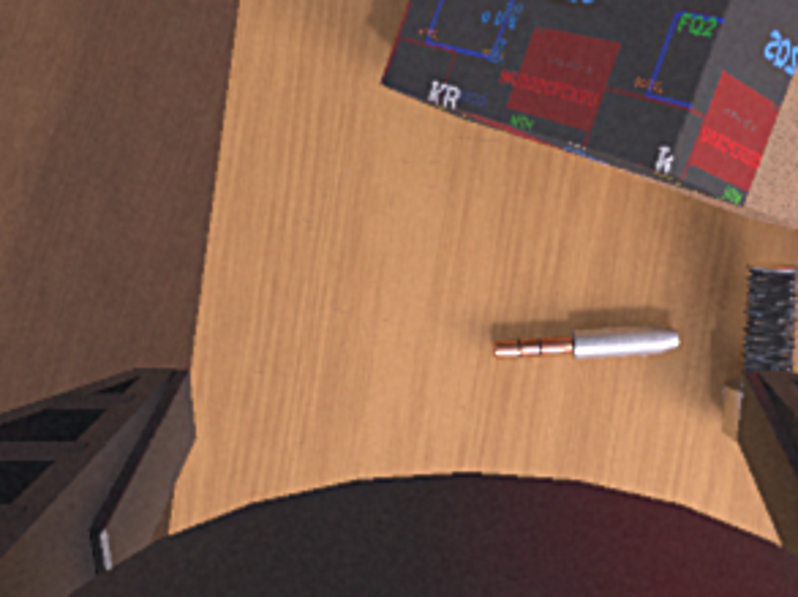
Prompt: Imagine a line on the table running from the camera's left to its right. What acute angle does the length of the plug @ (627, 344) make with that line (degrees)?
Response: about 3°

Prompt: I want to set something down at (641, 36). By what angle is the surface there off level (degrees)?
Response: about 51°

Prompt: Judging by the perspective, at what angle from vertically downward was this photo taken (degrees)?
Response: about 9°

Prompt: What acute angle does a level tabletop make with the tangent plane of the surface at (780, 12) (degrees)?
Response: about 39°

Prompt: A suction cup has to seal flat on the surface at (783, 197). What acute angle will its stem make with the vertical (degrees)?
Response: about 0°

